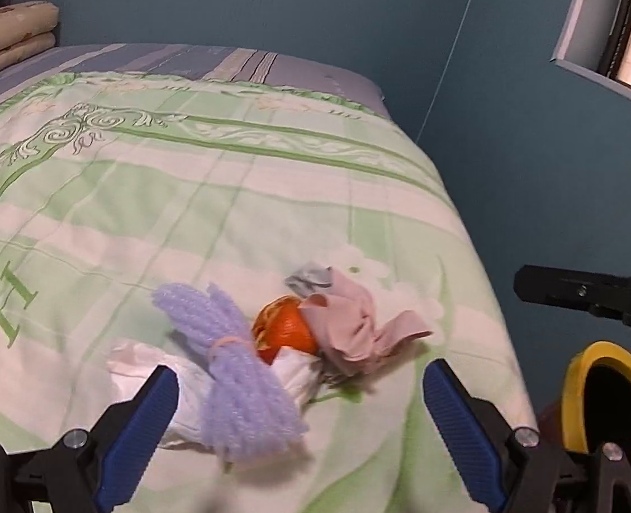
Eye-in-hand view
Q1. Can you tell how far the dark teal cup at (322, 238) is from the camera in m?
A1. No dark teal cup in view, so I can't say.

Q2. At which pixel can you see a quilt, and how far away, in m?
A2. (200, 208), 0.346 m

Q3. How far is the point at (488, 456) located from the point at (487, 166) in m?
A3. 1.149 m

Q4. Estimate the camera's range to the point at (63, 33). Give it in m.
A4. 1.232 m

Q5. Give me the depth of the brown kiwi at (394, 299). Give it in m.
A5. There isn't a brown kiwi in this view.

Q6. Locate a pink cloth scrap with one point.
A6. (356, 326)

